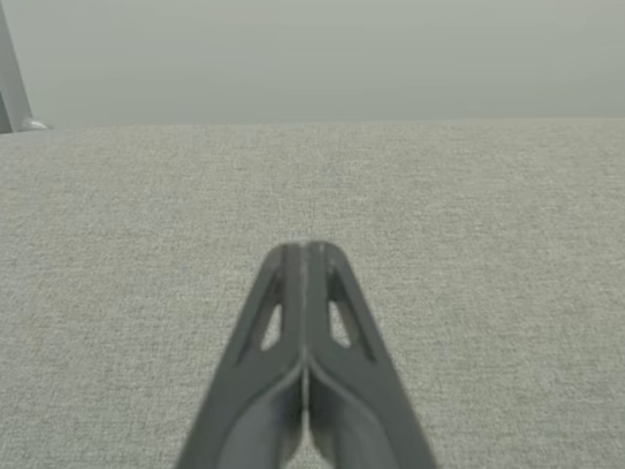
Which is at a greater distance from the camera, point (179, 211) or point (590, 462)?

point (179, 211)

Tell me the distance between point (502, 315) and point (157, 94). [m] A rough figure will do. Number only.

0.54

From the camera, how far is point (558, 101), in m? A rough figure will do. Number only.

0.70

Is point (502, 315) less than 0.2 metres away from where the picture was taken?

No.

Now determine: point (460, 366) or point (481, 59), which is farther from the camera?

point (481, 59)

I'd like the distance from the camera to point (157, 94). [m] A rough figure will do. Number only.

0.72

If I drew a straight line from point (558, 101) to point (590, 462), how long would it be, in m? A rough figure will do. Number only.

0.53

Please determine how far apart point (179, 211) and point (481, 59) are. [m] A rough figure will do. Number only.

0.43

